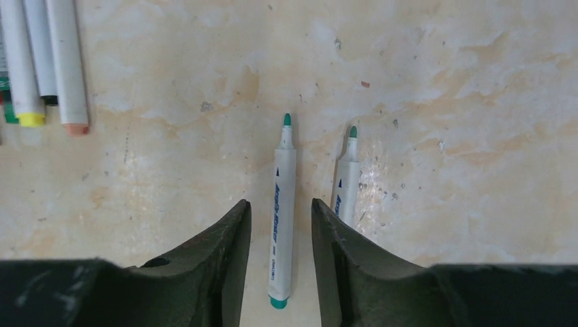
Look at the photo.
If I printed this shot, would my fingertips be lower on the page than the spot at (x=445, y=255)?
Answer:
No.
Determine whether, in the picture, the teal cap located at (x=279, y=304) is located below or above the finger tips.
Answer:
In the picture, the teal cap located at (x=279, y=304) is below the finger tips.
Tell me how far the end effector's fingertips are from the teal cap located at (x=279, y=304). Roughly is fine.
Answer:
0.07 meters, roughly.
